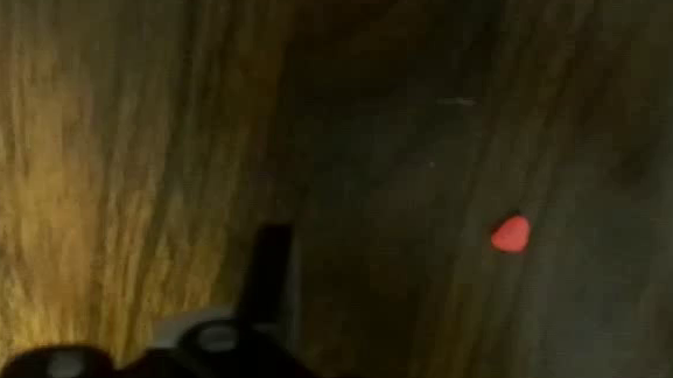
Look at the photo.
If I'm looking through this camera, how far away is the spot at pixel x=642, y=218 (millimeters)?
I'd estimate 184 mm.
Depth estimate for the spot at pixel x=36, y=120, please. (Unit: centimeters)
About 17.1 cm from the camera.
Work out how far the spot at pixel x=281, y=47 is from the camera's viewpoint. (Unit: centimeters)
About 16.6 cm from the camera.
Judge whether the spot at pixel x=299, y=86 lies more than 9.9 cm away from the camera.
yes
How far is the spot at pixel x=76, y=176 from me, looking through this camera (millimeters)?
Estimated at 177 mm.
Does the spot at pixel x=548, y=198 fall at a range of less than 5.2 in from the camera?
no
